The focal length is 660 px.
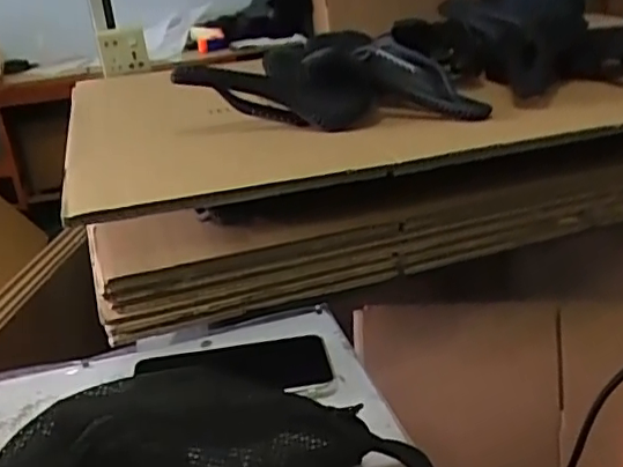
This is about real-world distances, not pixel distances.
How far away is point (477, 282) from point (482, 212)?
25.9cm

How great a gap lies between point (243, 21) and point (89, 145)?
1.383 m

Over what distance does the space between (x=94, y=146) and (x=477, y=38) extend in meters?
0.600

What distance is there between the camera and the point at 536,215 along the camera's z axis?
0.700 m

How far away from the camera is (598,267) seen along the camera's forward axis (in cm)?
92.4

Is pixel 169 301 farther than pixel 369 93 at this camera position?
No

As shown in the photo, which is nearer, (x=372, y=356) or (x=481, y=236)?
(x=481, y=236)

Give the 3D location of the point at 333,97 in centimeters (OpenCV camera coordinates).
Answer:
(2.6, -16.0, 77.0)

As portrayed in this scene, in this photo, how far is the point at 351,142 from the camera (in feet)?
2.353

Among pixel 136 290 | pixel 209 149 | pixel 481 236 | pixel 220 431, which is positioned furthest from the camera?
pixel 209 149

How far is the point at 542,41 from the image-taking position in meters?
0.793

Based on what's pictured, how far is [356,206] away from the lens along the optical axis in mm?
631

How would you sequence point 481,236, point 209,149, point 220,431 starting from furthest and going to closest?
point 209,149 > point 481,236 > point 220,431

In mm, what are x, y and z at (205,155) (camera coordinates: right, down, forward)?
(-128, -94, 791)

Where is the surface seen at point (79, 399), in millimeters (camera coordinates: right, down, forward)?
(-141, 100, 397)

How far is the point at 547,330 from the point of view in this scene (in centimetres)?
89.9

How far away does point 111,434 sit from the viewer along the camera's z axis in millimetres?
367

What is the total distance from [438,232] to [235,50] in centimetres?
184.4

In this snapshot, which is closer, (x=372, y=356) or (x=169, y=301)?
(x=169, y=301)

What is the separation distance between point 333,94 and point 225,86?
0.126 meters

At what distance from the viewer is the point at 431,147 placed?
710 millimetres

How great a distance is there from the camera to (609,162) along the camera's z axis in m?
0.714

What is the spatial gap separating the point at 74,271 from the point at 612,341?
0.790 metres
